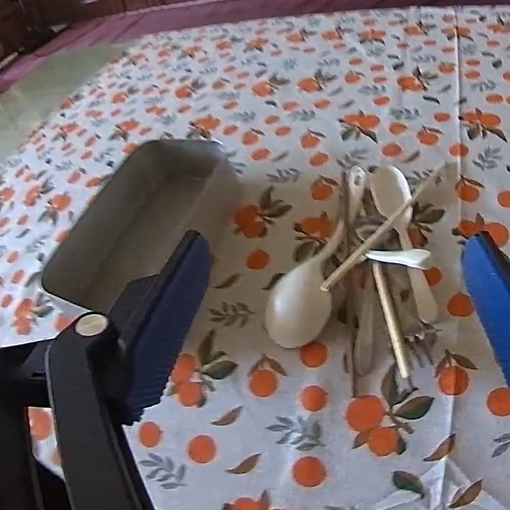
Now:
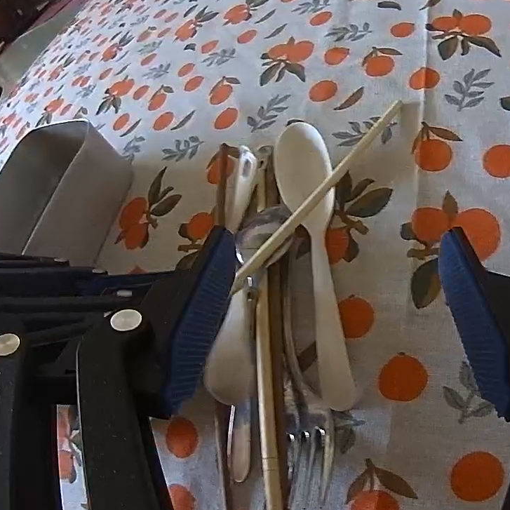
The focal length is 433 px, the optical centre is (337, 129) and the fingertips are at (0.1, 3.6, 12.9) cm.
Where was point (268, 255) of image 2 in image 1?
[375, 243]
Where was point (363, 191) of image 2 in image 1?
[427, 210]
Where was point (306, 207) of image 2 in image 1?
[395, 217]
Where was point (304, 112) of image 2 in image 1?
[380, 161]
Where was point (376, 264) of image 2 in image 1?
[439, 248]
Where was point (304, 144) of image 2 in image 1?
[391, 180]
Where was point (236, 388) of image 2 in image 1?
[359, 317]
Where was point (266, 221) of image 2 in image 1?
[368, 223]
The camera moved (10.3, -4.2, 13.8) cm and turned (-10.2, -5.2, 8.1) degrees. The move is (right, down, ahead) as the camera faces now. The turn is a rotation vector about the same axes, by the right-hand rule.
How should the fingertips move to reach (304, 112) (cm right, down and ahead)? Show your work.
In image 1: (380, 161)
Lens distortion: small
Without the rotation = (380, 161) rotated by (10.2, 5.2, -8.1) degrees = (419, 74)
Disparity in x = 419 − 304 = 115 px
Pixels from centre = 419 − 337 = 82 px
Depth = (focal length × move right − pixels from centre × move ahead) ÷ disparity = (433 × 10.3 − 82 × 13.8) ÷ 115 = (4459.9 − 1131.6) ÷ 115 = 3328.3 ÷ 115 = 28.9 cm
Right of the camera = (x − centre x) × depth ÷ focal length = (304 − 337) × 28.9 ÷ 433 = -2.2 cm
Down from the camera = (y − centre y) × depth ÷ focal length = (112 − 129) × 28.9 ÷ 433 = -1.1 cm
Offset = (right, down, depth) − fingertips = (-2.2, -1.1, 28.9) − (0.1, 3.6, 12.9) = (-2.3, -4.7, 16.0) cm
If I closed now, would that point be between the fingertips? no
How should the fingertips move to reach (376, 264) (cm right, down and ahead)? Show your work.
In image 1: (439, 248)
Lens distortion: too large to triangulate
Estimated depth ≈ 19.5 cm
Right of the camera ≈ 1.8 cm
Down from the camera ≈ 6.3 cm
Offset = (right, down, depth) − fingertips = (1.8, 6.3, 19.5) − (0.1, 3.6, 12.9) = (1.7, 2.7, 6.6) cm
If I closed now, would that point be between the fingertips? no
